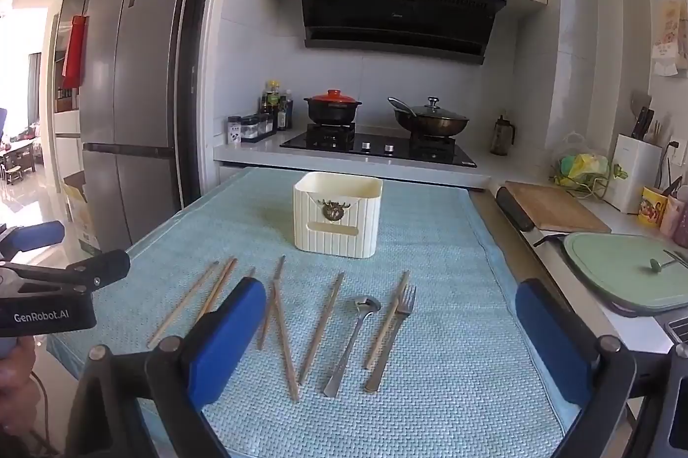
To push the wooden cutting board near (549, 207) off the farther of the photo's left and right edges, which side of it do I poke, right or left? right
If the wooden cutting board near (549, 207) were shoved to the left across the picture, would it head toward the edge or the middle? the middle
